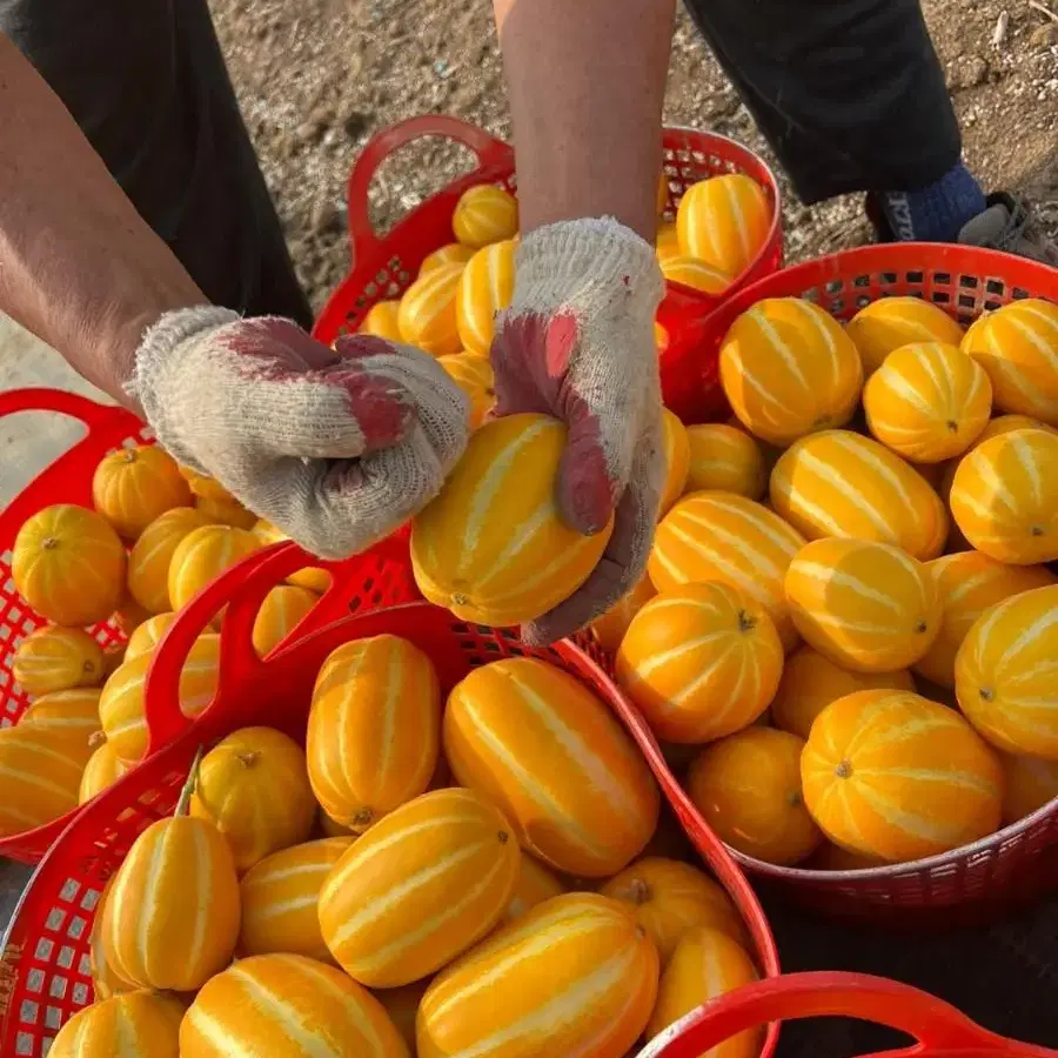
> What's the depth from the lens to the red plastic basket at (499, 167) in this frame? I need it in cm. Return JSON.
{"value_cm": 146.4}
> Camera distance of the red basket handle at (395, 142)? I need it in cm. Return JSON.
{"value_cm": 142.4}
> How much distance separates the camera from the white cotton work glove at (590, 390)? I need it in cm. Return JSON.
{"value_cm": 93.0}
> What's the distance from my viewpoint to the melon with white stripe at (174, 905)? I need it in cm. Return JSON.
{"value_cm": 100.6}
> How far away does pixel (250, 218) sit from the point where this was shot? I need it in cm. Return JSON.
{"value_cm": 158.6}
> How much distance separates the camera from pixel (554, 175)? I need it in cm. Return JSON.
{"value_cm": 106.6}
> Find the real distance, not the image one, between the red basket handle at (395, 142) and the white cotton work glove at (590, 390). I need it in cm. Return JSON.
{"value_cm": 57.0}
